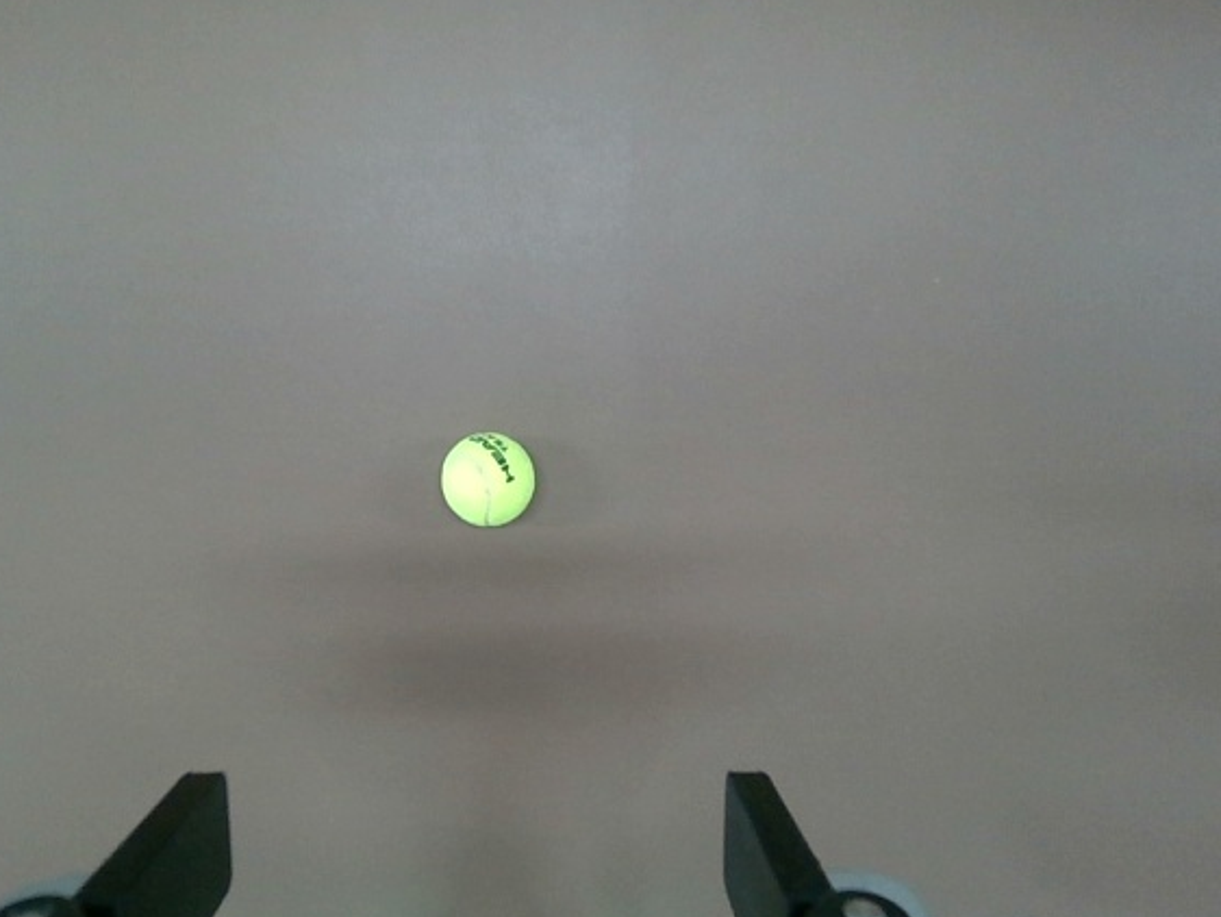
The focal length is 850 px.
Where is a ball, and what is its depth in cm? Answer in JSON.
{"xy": [489, 470], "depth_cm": 57.9}
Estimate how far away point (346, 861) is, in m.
0.687
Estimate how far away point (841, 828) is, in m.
0.675
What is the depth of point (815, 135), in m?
0.588
